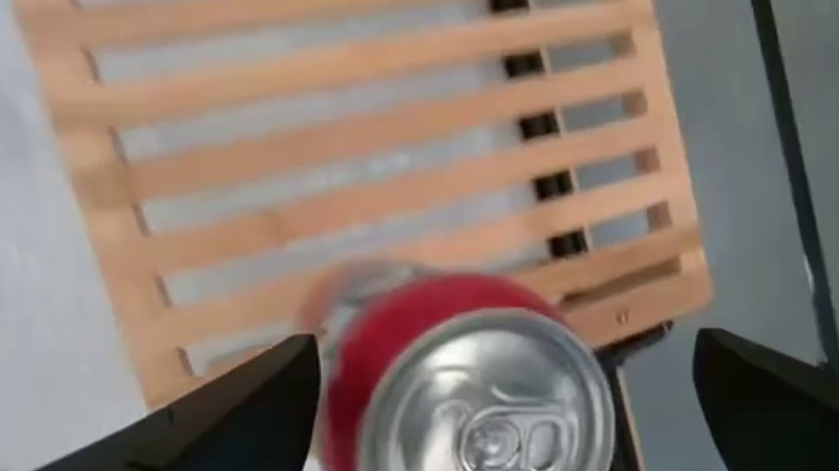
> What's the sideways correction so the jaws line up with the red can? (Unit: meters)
0.008 metres left
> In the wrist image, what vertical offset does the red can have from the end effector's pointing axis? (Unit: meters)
0.009 metres down
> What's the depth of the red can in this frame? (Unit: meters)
about 0.110 metres
